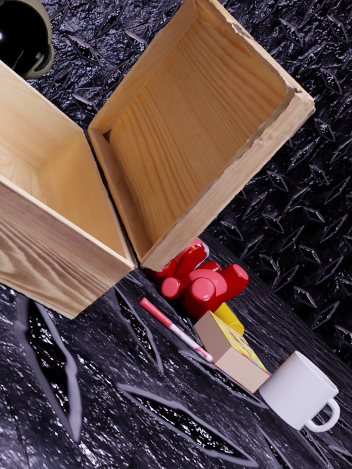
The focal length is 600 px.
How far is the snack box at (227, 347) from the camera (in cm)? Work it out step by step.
Edges: (198, 319), (263, 383)
True size ≈ 15.0 cm
Apparent size = sqrt((263 - 198)^2 + (383 - 319)^2) = 91 px
Distance = focal length * true size / apparent size = 600 * 15.0 / 91 = 98.9 cm
